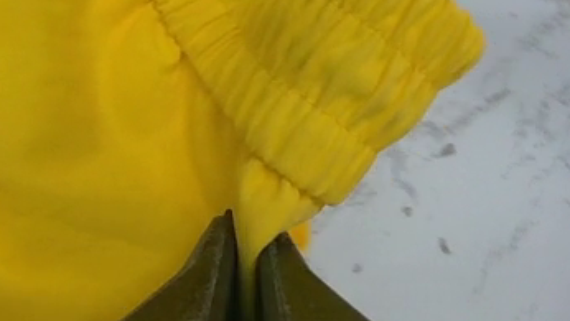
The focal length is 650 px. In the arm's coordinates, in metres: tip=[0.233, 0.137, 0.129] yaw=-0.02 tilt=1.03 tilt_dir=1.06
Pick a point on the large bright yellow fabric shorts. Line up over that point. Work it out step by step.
Large bright yellow fabric shorts: at (63, 10)
Spot straight below the gripper: (150, 225)
Offset right in the picture ~ -0.020 m
Offset up in the picture ~ 0.062 m
Picture right, in the arm's axes = (cos(yaw), sin(yaw)) = (cos(-0.02), sin(-0.02)) = (1.000, -0.020)
Picture up, in the arm's axes = (-sin(yaw), cos(yaw)) = (0.020, 1.000)
Move = offset right * picture right + offset up * picture up = -0.020 * (1.000, -0.020) + 0.062 * (0.020, 1.000) = (-0.019, 0.062) m
Target = tip + move = (0.233, 0.137) + (-0.019, 0.062) = (0.214, 0.199) m
Distance to move = sqrt((-0.019)**2 + 0.062**2) = 0.065 m
Lined up already (within 0.02 m)? 0.065 >= 0.02, so no
